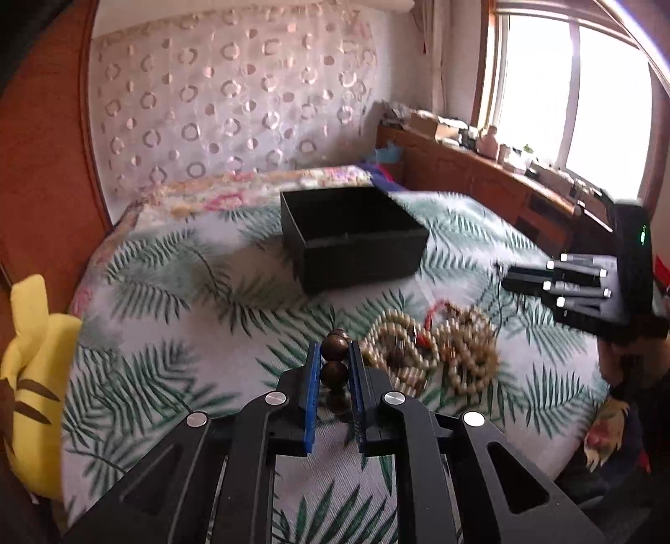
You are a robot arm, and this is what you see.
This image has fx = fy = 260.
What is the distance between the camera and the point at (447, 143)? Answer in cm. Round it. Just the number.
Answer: 148
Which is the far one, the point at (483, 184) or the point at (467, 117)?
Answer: point at (467, 117)
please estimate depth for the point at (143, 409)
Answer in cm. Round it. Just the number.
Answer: 14
